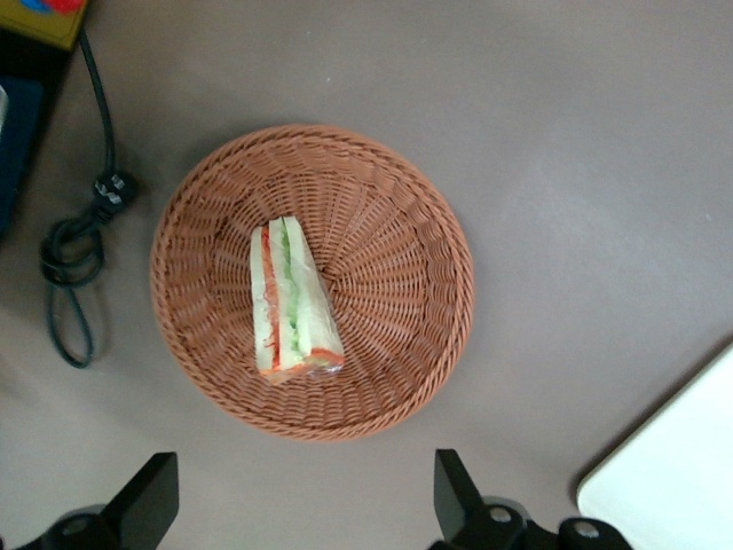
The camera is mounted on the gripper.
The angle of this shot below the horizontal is 76 degrees.
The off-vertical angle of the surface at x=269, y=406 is 32 degrees.
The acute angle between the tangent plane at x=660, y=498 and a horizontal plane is 1 degree.
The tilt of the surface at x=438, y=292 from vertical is 30 degrees.
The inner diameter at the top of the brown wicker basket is 10.8 in.
